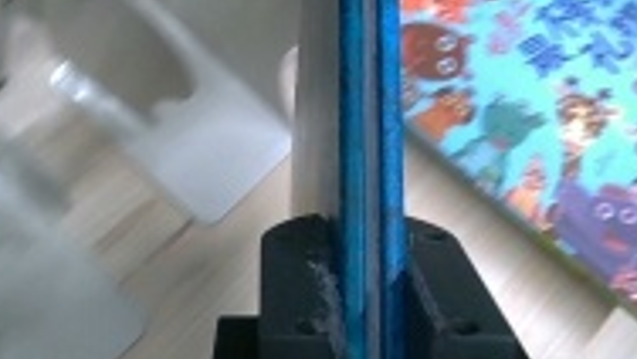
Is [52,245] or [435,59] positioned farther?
[435,59]

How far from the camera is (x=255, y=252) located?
433mm

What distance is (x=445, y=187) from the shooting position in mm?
470

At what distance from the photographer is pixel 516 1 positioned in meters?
0.49

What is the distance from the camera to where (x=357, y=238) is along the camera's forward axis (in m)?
0.09

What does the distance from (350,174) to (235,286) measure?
0.34 meters

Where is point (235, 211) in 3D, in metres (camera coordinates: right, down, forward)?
(-0.050, 0.020, 0.439)

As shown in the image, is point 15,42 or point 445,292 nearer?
point 445,292

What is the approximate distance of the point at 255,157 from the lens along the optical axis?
1.481 feet

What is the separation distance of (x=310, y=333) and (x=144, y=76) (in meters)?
0.30

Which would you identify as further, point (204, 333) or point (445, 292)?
point (204, 333)

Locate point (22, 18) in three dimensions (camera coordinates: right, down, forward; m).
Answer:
(-0.153, -0.082, 0.377)

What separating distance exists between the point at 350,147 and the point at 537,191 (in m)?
0.37

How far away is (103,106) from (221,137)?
0.242 feet

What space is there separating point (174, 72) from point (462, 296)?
0.27m

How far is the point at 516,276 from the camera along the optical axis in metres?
0.46

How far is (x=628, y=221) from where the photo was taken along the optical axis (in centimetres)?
44.3

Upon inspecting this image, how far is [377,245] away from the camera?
88 millimetres

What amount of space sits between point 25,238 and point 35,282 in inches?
1.03

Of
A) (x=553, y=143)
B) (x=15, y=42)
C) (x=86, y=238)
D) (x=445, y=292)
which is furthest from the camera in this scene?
(x=553, y=143)

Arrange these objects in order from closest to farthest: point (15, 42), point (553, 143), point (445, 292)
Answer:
point (445, 292)
point (15, 42)
point (553, 143)

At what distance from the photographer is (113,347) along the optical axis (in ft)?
1.31

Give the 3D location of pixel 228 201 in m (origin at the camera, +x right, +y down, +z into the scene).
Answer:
(-0.054, 0.014, 0.439)
